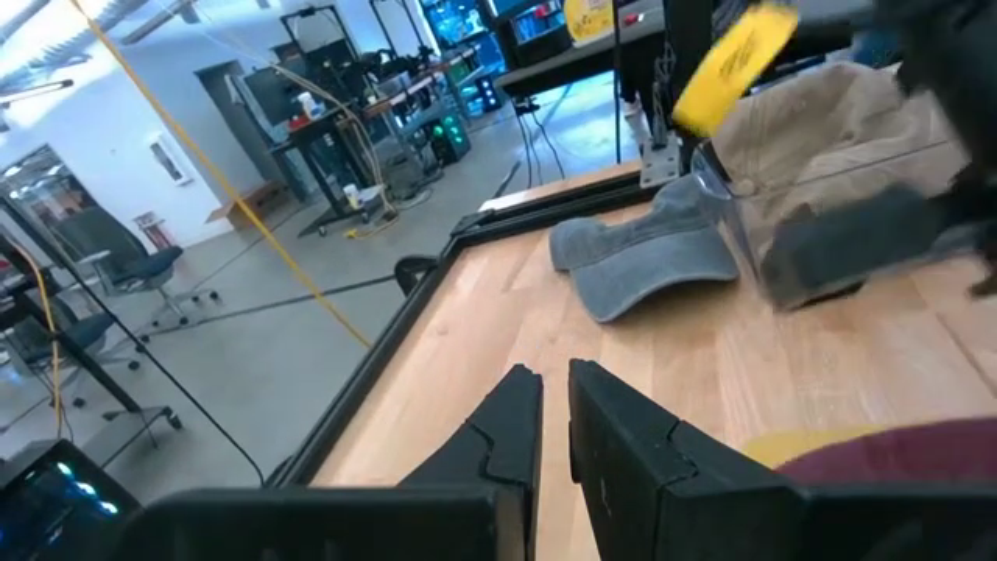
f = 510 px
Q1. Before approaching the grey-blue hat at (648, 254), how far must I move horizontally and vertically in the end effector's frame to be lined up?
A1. 0.126 metres to the right, 0.080 metres down

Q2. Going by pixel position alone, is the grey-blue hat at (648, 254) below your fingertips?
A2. no

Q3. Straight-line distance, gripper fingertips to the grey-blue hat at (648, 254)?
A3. 0.391 metres

